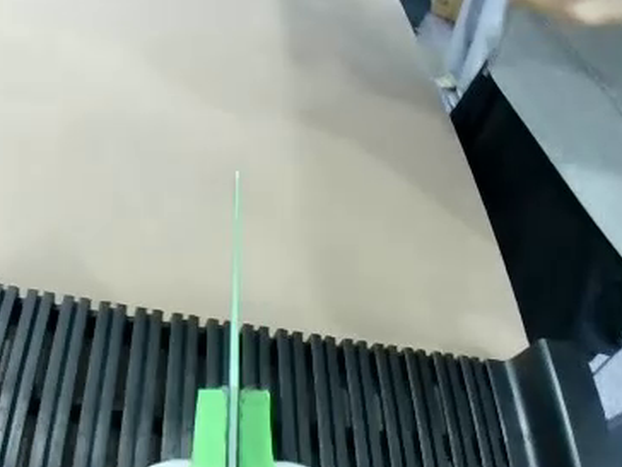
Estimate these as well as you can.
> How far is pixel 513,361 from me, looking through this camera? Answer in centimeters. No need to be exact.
30 centimeters.
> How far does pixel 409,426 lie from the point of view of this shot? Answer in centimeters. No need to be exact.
26 centimeters.
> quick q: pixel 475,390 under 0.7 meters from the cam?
Yes.
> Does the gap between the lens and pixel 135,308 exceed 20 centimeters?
Yes.
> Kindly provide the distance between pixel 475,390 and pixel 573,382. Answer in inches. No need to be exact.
2 inches.
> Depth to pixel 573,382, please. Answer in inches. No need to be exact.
11 inches.
